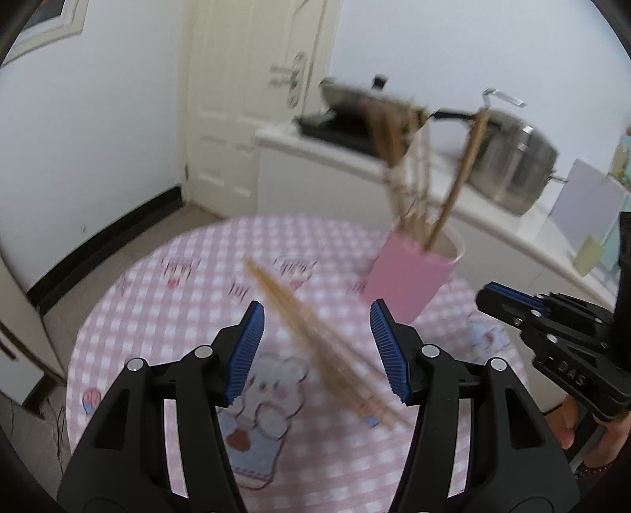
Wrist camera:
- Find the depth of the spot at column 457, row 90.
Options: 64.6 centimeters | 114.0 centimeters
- 64.6 centimeters
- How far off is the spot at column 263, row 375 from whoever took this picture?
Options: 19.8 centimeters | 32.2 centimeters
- 19.8 centimeters
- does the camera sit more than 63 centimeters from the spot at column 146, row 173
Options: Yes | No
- Yes
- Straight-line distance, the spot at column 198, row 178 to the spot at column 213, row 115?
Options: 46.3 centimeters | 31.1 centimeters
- 46.3 centimeters
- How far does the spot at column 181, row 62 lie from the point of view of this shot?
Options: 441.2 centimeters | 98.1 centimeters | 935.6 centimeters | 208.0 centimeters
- 98.1 centimeters
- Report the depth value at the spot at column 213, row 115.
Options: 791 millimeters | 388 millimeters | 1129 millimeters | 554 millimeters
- 1129 millimeters
